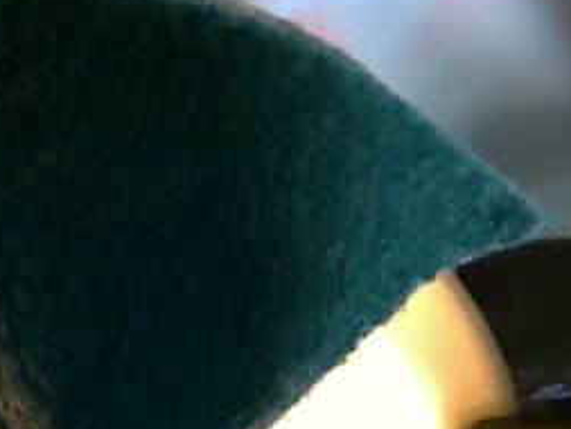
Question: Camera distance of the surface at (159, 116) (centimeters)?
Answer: approximately 7.7 cm

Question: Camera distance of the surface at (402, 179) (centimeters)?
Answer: approximately 8.7 cm

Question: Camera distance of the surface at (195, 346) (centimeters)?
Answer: approximately 7.7 cm

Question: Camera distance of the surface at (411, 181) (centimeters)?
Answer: approximately 8.8 cm

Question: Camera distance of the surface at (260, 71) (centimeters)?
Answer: approximately 8.1 cm

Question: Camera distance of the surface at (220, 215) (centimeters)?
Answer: approximately 7.8 cm

